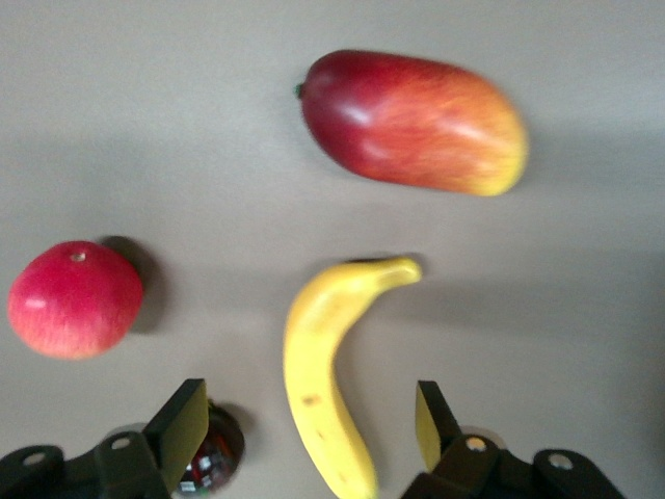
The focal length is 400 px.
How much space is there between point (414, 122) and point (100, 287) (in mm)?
216

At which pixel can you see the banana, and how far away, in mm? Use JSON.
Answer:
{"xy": [322, 353], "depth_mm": 256}

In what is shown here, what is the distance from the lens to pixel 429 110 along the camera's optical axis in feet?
0.608

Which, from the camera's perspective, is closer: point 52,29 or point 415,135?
point 415,135

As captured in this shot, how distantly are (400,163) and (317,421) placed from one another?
0.176m

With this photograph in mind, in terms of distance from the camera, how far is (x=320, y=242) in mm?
272

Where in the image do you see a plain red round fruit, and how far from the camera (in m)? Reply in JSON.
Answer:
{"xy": [73, 299], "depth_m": 0.247}

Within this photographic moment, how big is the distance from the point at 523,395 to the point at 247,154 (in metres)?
0.247

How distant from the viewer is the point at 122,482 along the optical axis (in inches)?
3.37

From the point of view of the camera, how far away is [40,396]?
1.191 feet

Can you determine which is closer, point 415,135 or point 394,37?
point 415,135

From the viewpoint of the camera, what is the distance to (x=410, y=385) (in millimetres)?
288

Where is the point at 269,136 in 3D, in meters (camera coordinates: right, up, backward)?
(-0.043, 0.075, -0.258)

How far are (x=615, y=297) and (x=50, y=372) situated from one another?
0.444 meters

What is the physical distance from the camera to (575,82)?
0.218m

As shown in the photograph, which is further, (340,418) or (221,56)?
(340,418)

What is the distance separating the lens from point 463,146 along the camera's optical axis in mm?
191

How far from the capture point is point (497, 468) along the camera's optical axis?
10.0 centimetres

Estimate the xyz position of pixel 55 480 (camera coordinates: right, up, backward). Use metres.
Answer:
(-0.069, -0.056, -0.099)
